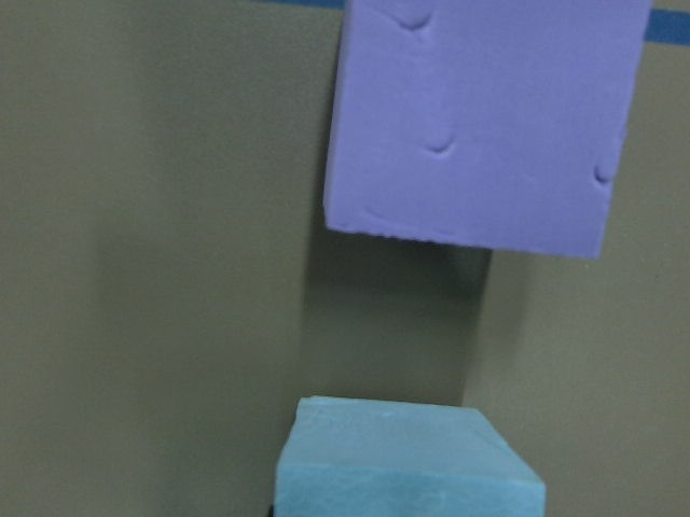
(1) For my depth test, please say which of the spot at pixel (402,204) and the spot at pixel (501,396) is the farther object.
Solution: spot at pixel (501,396)
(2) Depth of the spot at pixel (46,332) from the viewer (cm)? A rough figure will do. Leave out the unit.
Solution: 16
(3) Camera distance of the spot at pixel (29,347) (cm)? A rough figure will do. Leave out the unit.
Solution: 16
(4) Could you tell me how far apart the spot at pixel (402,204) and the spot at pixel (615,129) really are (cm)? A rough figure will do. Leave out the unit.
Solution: 5
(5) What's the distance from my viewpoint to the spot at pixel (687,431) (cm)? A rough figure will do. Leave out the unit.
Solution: 19
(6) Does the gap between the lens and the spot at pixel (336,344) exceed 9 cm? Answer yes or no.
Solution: Yes.
